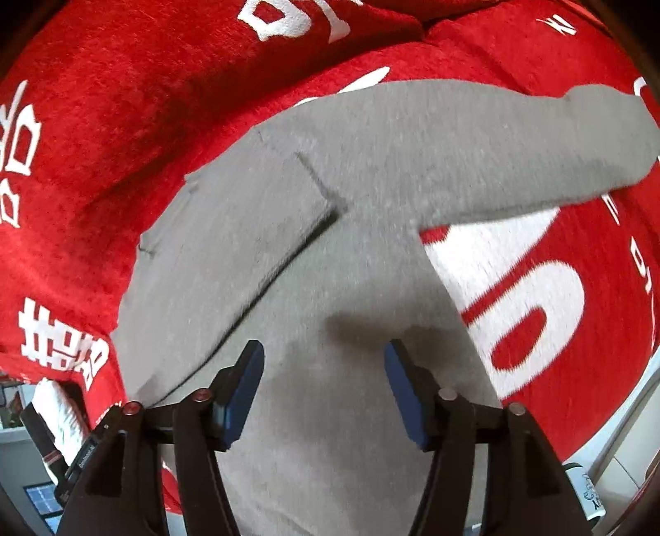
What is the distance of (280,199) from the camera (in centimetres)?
19.4

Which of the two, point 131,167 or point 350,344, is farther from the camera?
point 131,167

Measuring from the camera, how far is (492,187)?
0.429 feet

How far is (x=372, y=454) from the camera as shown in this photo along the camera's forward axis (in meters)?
0.139

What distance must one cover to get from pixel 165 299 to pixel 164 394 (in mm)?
116

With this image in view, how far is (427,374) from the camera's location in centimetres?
8.7

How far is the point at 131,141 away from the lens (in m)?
0.190

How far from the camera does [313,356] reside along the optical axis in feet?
0.537

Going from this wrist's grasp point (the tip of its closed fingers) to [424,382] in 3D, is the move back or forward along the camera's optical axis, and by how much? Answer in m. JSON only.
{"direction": "back", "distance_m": 0.046}

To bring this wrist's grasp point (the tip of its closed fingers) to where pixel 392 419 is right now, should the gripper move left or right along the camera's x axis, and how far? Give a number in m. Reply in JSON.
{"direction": "right", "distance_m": 0.041}

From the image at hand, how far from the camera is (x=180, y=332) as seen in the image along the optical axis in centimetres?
23.3

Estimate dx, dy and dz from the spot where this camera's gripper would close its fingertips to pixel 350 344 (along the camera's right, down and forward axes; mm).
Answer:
(15, 3, 25)

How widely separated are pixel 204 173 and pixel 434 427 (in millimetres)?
306

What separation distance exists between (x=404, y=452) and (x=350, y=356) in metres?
0.076

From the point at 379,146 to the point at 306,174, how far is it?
0.199 feet

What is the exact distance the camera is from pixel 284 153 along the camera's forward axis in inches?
7.92

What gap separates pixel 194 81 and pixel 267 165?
0.436ft

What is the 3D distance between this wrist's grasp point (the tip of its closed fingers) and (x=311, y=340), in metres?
0.038

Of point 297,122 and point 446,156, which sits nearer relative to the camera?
point 446,156

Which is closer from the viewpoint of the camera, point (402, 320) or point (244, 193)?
point (402, 320)

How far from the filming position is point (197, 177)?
0.258m

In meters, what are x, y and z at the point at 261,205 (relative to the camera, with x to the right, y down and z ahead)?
(-0.052, -0.064, 0.203)

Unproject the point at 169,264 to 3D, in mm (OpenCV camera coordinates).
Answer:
(-182, -20, 259)

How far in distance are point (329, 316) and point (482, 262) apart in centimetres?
10.3

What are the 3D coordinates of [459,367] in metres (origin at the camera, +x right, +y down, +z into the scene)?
(0.079, 0.051, 0.127)
